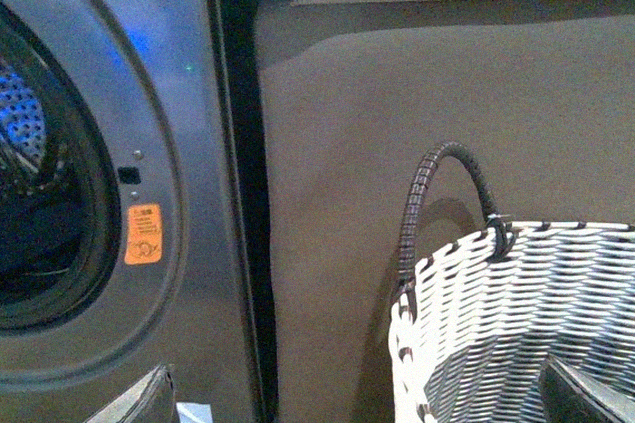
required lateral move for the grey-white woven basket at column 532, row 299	Right.
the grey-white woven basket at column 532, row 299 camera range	16.6 in.
